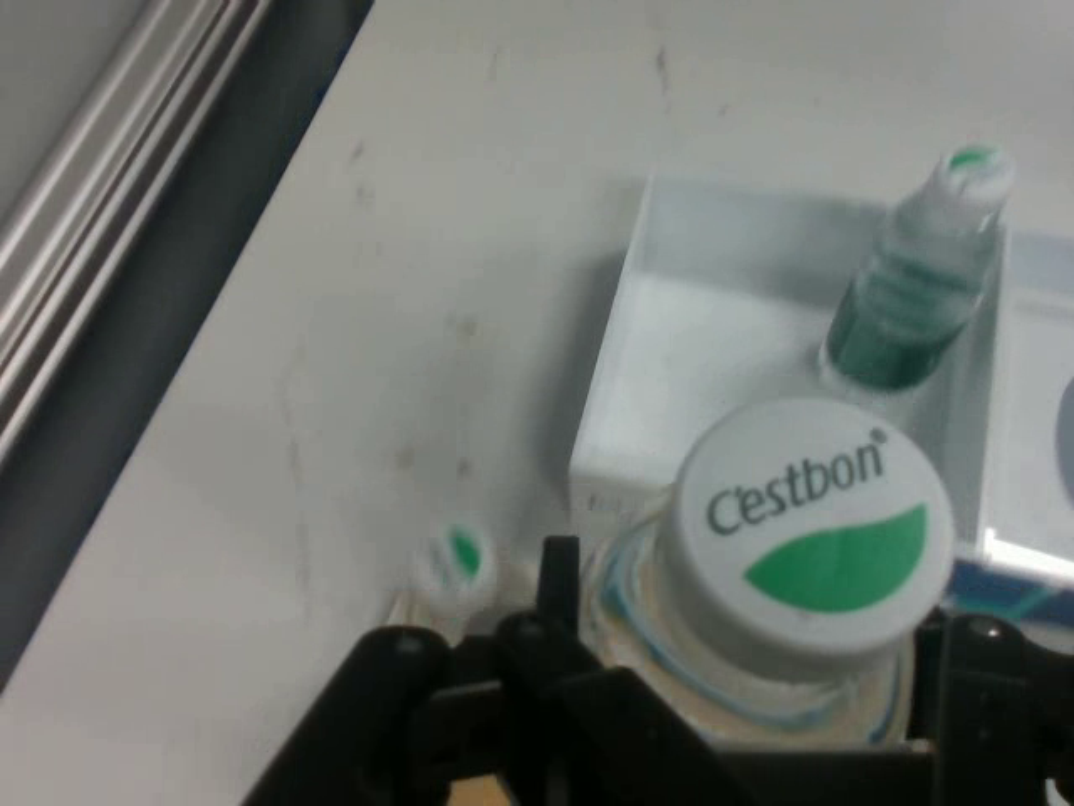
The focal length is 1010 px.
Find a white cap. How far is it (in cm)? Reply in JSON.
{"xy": [967, 188], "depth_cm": 43.1}
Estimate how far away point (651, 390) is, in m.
0.602
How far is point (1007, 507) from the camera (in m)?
0.481
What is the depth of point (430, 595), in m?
0.359
